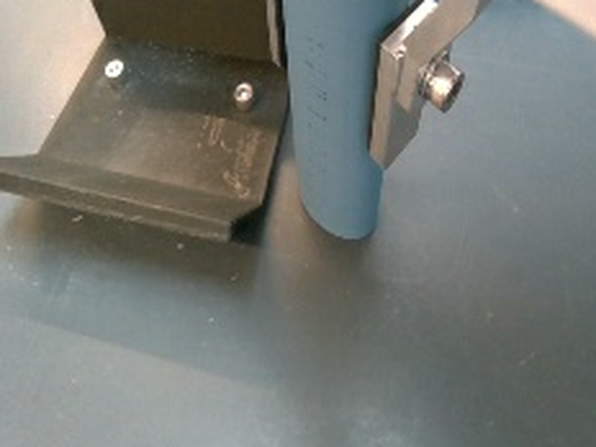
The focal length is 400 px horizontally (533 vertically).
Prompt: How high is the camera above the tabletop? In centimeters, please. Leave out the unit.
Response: 16.4

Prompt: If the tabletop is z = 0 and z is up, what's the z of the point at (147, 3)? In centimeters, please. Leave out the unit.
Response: 2.9

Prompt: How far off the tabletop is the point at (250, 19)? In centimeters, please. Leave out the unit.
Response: 2.9

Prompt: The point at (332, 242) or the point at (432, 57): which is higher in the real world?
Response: point at (432, 57)

